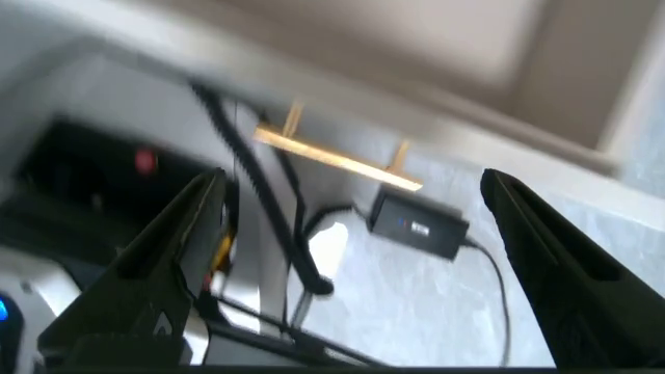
the spot at pixel (x=197, y=92) depth from viewpoint - 18.7 inches
the spot at pixel (x=371, y=235) depth from viewpoint - 30.6 inches
viewer distance to the spot at pixel (x=242, y=118) - 18.9 inches
camera range to the spot at pixel (x=439, y=190) - 30.4 inches
the spot at pixel (x=427, y=213) camera depth - 29.9 inches
the spot at pixel (x=242, y=118) / the spot at pixel (x=427, y=213) distance - 18.4 inches
